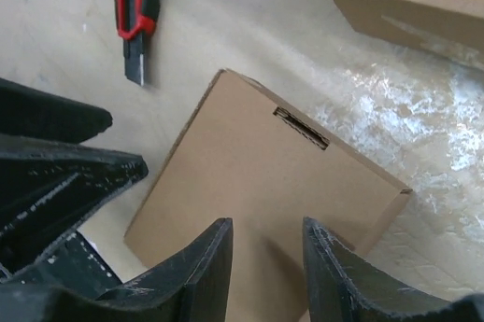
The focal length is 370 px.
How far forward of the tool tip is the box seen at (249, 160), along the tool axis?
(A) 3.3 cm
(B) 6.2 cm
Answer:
(A) 3.3 cm
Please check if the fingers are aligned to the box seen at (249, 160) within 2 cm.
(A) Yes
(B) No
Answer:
(A) Yes
